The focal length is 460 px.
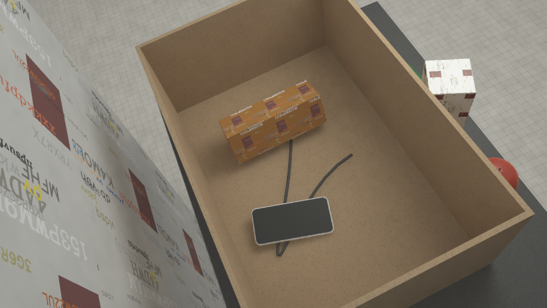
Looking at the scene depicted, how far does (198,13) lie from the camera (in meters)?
2.202

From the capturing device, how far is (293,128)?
36.87 inches

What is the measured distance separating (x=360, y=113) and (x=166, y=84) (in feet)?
1.360

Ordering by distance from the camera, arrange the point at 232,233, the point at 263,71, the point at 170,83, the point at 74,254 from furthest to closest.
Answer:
1. the point at 263,71
2. the point at 170,83
3. the point at 232,233
4. the point at 74,254

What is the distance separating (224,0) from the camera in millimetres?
2218

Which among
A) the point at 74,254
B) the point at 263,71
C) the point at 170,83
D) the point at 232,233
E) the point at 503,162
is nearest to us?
the point at 74,254

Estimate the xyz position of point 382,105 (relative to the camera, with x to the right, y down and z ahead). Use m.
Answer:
(0.218, -0.097, 0.926)

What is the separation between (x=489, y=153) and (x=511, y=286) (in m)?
0.257

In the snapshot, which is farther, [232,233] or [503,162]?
[232,233]

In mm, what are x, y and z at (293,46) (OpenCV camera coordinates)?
(45, -245, 1048)

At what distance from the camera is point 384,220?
0.859 meters

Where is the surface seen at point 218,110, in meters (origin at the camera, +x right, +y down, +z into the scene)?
(-0.125, -0.099, 1.044)

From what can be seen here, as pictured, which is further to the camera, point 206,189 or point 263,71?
point 263,71

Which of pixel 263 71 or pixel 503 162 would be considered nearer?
pixel 503 162

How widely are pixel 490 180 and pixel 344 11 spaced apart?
0.428m

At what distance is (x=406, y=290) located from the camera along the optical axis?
646 mm

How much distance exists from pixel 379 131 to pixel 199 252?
75.9 centimetres

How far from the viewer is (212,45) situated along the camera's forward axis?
94.5cm

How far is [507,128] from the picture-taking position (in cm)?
165.9

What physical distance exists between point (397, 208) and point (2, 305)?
662 mm

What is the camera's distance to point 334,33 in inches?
39.56

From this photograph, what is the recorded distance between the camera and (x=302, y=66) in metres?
1.071

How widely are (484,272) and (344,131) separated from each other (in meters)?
0.373
